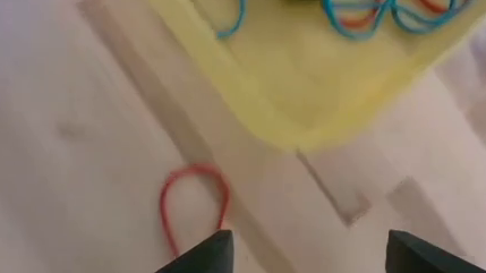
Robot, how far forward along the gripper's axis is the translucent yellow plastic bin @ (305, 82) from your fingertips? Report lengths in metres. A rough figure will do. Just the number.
0.09
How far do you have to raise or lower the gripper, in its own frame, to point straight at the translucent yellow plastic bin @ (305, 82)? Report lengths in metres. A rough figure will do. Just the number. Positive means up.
0.04
